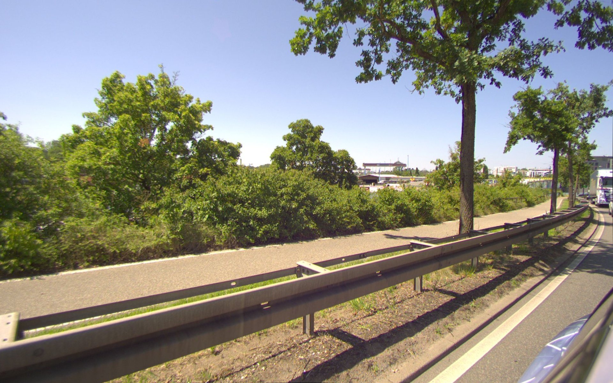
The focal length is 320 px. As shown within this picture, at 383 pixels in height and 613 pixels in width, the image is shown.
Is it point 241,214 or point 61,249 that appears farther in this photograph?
point 241,214

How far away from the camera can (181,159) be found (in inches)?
361

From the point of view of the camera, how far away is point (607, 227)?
1296 centimetres

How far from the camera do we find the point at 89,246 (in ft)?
16.0

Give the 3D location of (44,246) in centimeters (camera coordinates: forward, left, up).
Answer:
(459, 374, -82)

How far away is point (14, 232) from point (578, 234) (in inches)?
537

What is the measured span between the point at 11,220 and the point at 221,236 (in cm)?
314

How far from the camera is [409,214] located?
36.5ft

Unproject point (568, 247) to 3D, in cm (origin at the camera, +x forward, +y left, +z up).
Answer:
(776, -650, -141)

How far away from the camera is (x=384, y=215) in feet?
33.7

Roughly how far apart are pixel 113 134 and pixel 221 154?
9.02 feet

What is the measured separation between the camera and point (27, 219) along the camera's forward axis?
4.89 m

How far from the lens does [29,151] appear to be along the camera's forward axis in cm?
595

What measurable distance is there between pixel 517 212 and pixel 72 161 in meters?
21.6

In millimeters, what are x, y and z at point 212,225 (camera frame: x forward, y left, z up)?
(6500, 1849, -750)

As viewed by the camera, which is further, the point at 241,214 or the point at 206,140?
the point at 206,140

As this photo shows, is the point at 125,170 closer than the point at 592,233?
Yes

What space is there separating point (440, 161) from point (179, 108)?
21.2 metres

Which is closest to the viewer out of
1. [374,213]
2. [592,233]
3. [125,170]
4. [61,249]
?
[61,249]

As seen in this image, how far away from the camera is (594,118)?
73.1ft

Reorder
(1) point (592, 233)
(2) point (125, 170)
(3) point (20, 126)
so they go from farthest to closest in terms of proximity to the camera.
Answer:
(1) point (592, 233) → (2) point (125, 170) → (3) point (20, 126)

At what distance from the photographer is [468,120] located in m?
6.59

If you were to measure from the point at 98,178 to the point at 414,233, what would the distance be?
806cm
